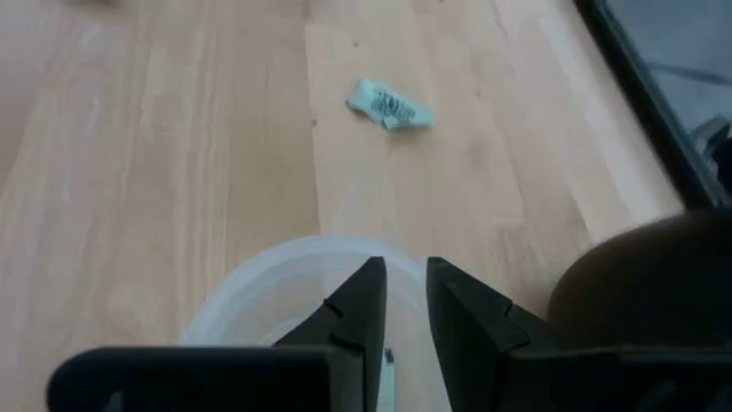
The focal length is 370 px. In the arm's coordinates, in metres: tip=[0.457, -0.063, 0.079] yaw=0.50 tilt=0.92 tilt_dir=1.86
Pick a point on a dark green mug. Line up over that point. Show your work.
Dark green mug: pixel (652, 285)
Where the gripper would land: (343, 331)
Gap right in the image ≈ 0.106 m
Gap up in the image ≈ 0.008 m
Image right, in the arm's axes = (cos(yaw), sin(yaw)) = (cos(0.50), sin(0.50)) = (0.878, 0.479)
Image up, in the arm's axes = (-sin(yaw), cos(yaw)) = (-0.479, 0.878)
Move = gap right * image right + gap up * image up = 0.106 * (0.878, 0.479) + 0.008 * (-0.479, 0.878) = (0.089, 0.058) m
Goal = tip + move = (0.457, -0.063) + (0.089, 0.058) = (0.546, -0.005) m
Distance to move = sqrt(0.089^2 + 0.058^2) = 0.106 m
Already lined up (within 0.02 m)? 0.106 >= 0.02, so no
